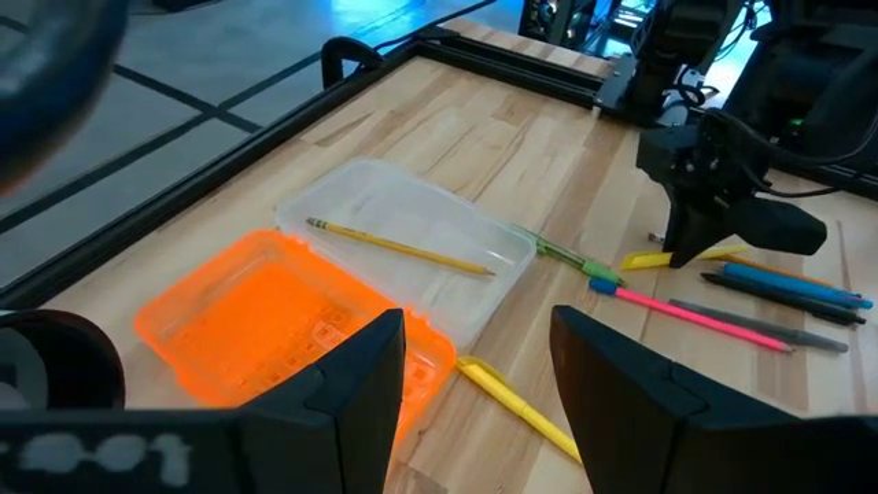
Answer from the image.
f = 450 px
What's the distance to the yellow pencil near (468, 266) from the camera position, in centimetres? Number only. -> 41.7
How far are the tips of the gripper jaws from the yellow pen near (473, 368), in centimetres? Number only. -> 24.6
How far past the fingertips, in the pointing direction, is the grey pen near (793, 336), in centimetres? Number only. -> 24.9
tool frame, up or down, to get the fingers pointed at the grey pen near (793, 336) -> down
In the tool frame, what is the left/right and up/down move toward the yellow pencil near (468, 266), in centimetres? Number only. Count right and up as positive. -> 1.3, -10.0
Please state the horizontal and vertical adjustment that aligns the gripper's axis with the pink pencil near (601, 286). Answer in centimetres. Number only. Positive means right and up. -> 13.7, -11.6
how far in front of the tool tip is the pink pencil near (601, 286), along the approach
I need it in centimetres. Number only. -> 28.3
